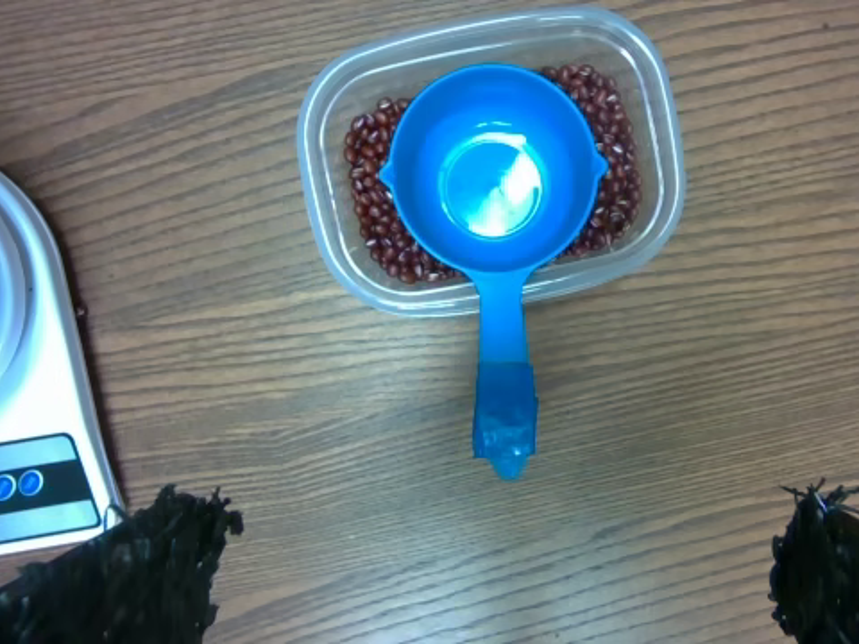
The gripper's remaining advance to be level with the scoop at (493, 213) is 20.1 centimetres.
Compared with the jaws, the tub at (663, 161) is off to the right.
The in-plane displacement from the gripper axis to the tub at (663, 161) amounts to 6.6 centimetres right and 3.0 centimetres up.
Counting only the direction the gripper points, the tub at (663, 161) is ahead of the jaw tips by 18.2 centimetres.
